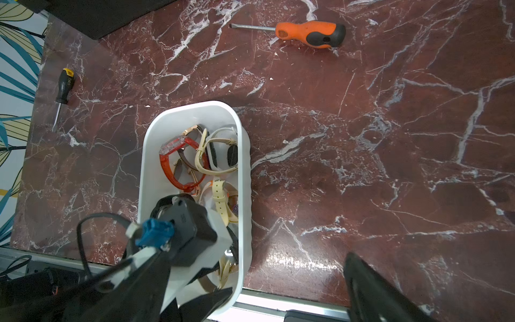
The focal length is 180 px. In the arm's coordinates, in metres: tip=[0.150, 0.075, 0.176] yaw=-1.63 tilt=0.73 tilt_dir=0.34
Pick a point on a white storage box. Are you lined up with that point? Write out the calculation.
White storage box: pixel (213, 114)
Spot straight below the gripper: (293, 222)
Offset right in the image ~ -0.103 m
Offset up in the image ~ 0.141 m
Image right, in the arm's axes = (cos(yaw), sin(yaw)) = (cos(-1.63), sin(-1.63)) = (-0.059, -0.998)
Image up, in the arm's axes = (-sin(yaw), cos(yaw)) = (0.998, -0.059)
Move = offset right * image right + offset up * image up = -0.103 * (-0.059, -0.998) + 0.141 * (0.998, -0.059) = (0.147, 0.094) m
New position = tip + move = (0.150, 0.075) + (0.147, 0.094) = (0.297, 0.169) m
Length of the move = sqrt(0.147**2 + 0.094**2) = 0.174 m
Lined up (within 0.02 m)? 0.174 >= 0.02, so no
